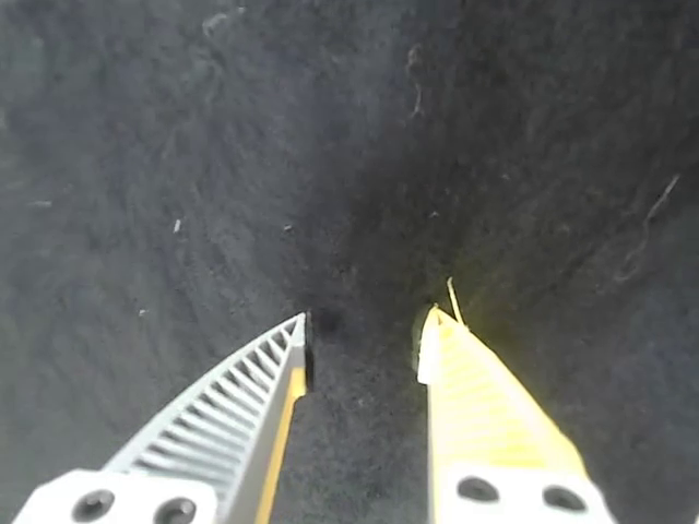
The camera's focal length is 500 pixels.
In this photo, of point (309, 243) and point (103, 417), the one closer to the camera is point (309, 243).
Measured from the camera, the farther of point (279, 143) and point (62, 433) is point (62, 433).
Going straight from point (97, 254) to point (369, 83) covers 7 cm.
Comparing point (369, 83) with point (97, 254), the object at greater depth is point (97, 254).
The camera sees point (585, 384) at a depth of 10 cm.
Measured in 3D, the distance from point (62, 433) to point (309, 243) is 9 cm.
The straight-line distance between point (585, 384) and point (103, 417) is 11 cm.
